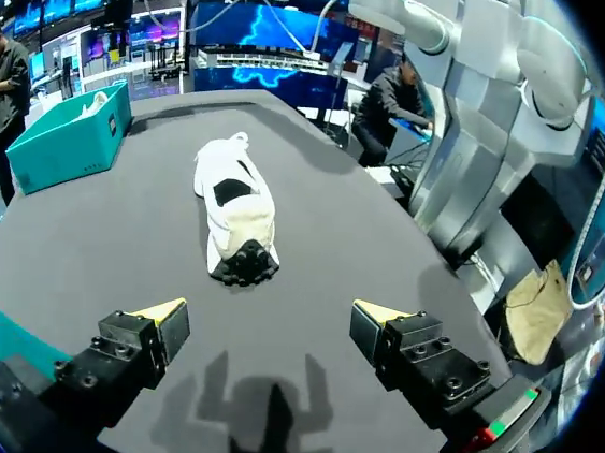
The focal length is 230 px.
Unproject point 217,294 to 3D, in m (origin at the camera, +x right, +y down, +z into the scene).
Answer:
(-0.102, 0.084, 0.255)

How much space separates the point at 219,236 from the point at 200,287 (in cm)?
7.9

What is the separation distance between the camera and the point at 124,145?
434 mm

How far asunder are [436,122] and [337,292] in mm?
677

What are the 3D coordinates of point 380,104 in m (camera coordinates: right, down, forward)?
(0.532, -0.791, 1.278)

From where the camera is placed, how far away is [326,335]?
25.0 centimetres

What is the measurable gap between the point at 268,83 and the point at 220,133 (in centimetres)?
207.4

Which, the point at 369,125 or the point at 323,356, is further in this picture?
the point at 369,125

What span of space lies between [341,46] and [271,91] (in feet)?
3.193

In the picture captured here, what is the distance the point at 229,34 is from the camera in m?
1.524

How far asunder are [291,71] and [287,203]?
2.422m

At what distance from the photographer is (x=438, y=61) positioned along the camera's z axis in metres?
0.429

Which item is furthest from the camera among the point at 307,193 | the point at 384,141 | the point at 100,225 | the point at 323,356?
the point at 384,141

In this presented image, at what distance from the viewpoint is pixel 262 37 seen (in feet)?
5.458

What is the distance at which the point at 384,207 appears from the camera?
18.06 inches

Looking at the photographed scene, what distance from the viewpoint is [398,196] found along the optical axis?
92.7 cm

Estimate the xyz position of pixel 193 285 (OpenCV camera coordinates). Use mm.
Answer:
(-134, 74, 254)

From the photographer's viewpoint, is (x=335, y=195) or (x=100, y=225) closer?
(x=100, y=225)

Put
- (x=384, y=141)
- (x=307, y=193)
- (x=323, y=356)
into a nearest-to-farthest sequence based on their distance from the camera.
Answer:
(x=323, y=356) < (x=307, y=193) < (x=384, y=141)

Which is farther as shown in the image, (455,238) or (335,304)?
(455,238)

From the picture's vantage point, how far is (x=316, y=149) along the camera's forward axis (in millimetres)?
575

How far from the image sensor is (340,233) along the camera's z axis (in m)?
0.375

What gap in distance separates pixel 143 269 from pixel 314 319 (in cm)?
23.3
